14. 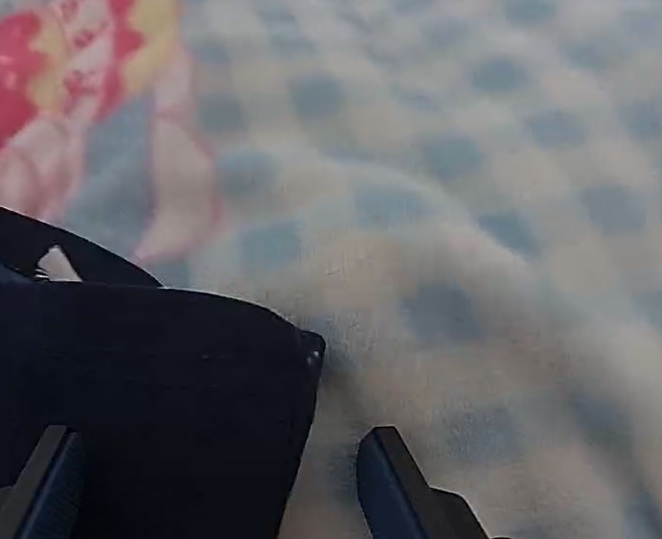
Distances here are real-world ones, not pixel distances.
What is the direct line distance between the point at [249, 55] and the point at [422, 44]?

The distance of the point at [249, 55] from the point at [422, 44] is about 6.0cm.

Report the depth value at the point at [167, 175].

The distance between the lens and the point at [167, 175] is 16.5cm.

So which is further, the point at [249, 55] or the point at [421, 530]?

Checking the point at [249, 55] against the point at [421, 530], the farther from the camera turns out to be the point at [249, 55].

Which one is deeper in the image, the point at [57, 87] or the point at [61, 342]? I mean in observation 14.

Of the point at [61, 342] and the point at [57, 87], the more distant from the viewpoint is the point at [57, 87].

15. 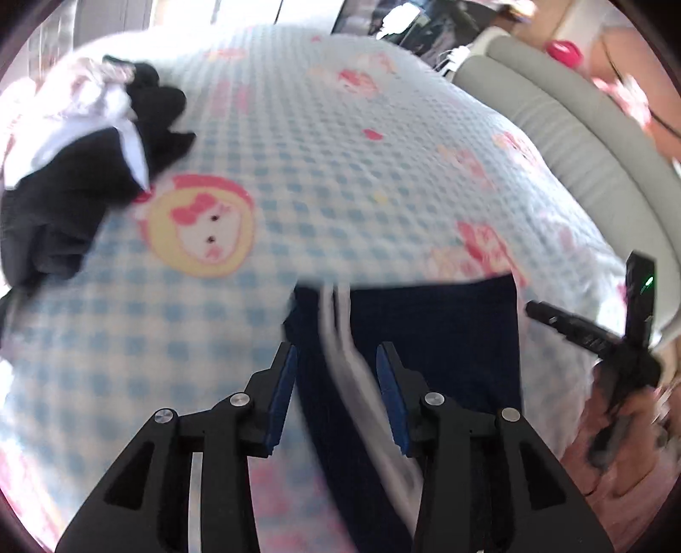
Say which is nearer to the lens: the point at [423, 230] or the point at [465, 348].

Between the point at [423, 230] and the point at [465, 348], the one that comes first in depth is the point at [465, 348].

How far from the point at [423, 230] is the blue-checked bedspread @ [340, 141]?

The point at [423, 230] lies at a distance from the blue-checked bedspread @ [340, 141] of about 18.2cm.

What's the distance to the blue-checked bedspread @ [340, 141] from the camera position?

The picture puts the blue-checked bedspread @ [340, 141] at a depth of 35.1cm.

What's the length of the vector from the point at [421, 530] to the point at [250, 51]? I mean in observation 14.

The 3D distance between the point at [421, 530] and the point at [250, 51] comes to 16.6cm.

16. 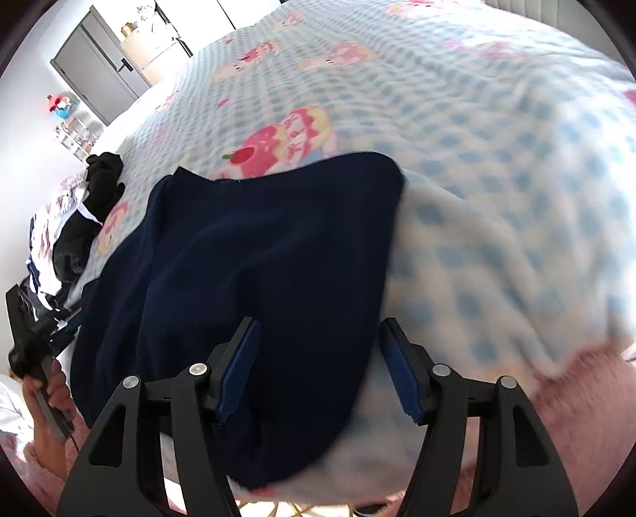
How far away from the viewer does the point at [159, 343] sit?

The range from the camera to the point at [159, 343] is 14.2cm.

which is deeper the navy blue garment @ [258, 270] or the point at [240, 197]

Between the navy blue garment @ [258, 270] and the point at [240, 197], the more distant from the lens is the point at [240, 197].

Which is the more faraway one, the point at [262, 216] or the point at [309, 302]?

Of the pair the point at [262, 216] and the point at [309, 302], the one farther out is the point at [262, 216].

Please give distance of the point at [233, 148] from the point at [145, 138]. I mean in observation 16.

Going straight from the point at [233, 148] to the point at [145, 138] covers 50.7cm.

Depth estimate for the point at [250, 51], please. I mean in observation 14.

The depth at the point at [250, 51] is 19.8cm.

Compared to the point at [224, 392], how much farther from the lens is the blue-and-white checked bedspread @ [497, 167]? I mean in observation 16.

Along the viewing axis, the blue-and-white checked bedspread @ [497, 167] lies beyond the point at [224, 392] by 6.3cm.

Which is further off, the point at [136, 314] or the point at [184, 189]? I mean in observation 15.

Of the point at [136, 314] and the point at [184, 189], the one farther from the camera is the point at [184, 189].

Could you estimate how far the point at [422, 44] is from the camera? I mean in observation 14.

In camera coordinates, the point at [422, 44] has a depth of 19.6cm.

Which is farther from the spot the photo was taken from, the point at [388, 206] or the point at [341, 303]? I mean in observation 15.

Of the point at [388, 206] and the point at [341, 303], the camera is farther from the point at [388, 206].

